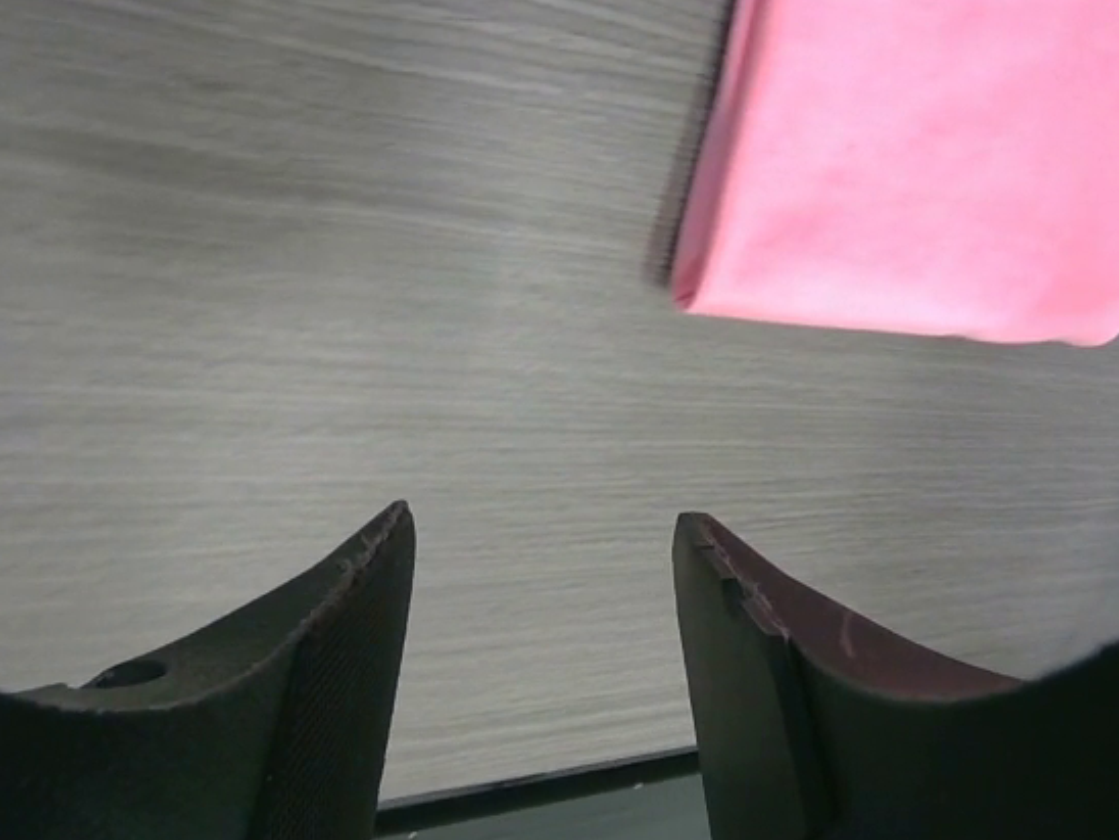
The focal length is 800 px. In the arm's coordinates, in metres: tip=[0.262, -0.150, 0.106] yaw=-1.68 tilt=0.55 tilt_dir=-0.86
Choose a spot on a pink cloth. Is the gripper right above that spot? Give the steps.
Pink cloth: pixel (962, 117)
Where the gripper would land: (424, 344)
Offset right in the picture ≈ 0.175 m
Offset up in the picture ≈ 0.053 m
Picture right, in the arm's axes = (cos(yaw), sin(yaw)) = (cos(-1.68), sin(-1.68)) = (-0.109, -0.994)
Picture up, in the arm's axes = (-sin(yaw), cos(yaw)) = (0.994, -0.109)
Move = offset right · picture right + offset up · picture up = 0.175 · (-0.109, -0.994) + 0.053 · (0.994, -0.109) = (0.034, -0.180) m
Goal = tip + move = (0.262, -0.150) + (0.034, -0.180) = (0.296, -0.330) m
Distance to move = √(0.034² + (-0.180)²) = 0.183 m
Lined up (within 0.02 m)? 0.183 ≥ 0.02, so no
